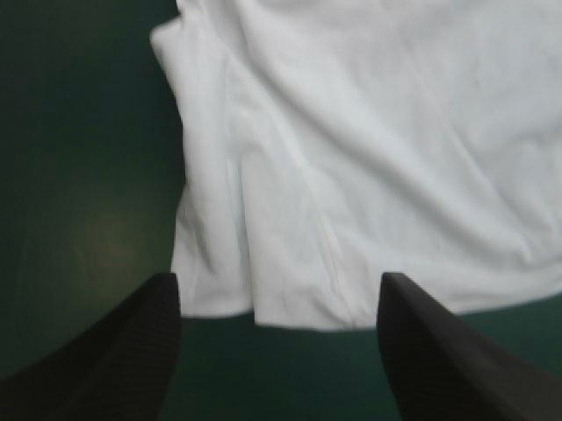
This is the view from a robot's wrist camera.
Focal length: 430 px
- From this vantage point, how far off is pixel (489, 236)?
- 27.9 centimetres.
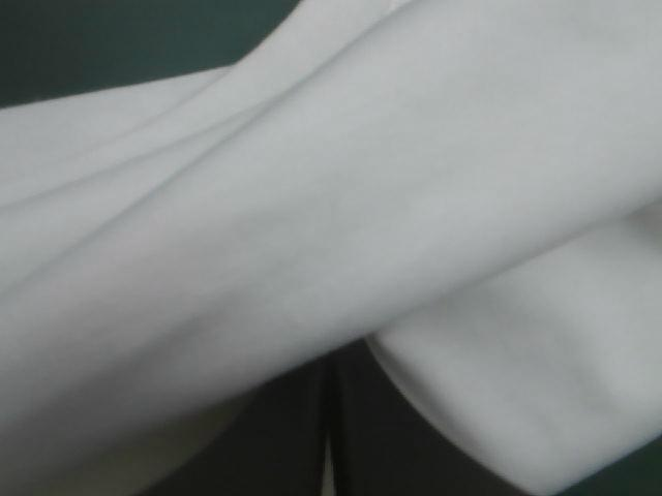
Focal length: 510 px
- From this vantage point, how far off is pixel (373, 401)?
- 8.2 centimetres.
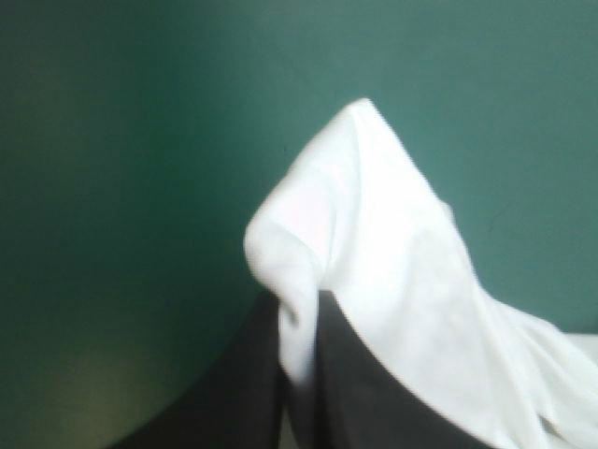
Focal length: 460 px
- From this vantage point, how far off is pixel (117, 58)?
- 24.9 centimetres.
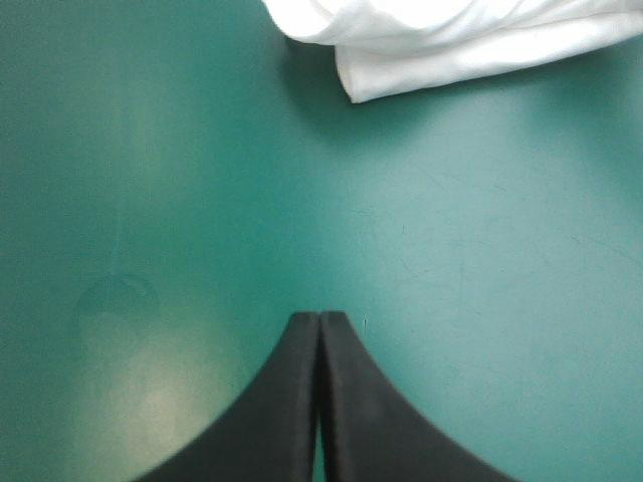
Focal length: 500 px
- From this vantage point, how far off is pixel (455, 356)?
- 32.0 centimetres.
